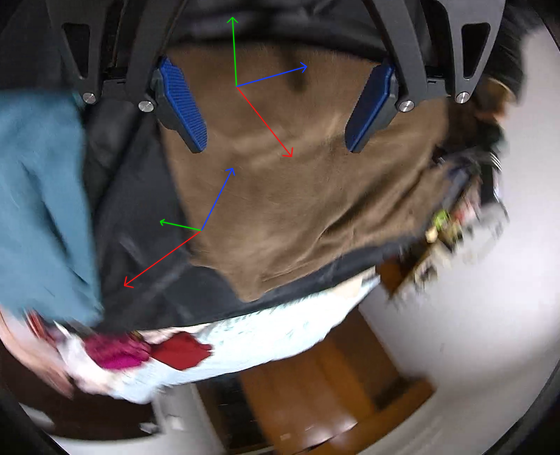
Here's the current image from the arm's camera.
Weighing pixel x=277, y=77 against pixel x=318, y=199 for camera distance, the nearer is pixel x=277, y=77.
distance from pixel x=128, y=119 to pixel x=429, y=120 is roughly 12.4 in
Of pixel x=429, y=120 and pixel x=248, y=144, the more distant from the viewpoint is pixel x=429, y=120.
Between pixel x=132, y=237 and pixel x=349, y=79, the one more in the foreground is pixel x=349, y=79.
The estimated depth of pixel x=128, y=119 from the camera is 4.5 in.
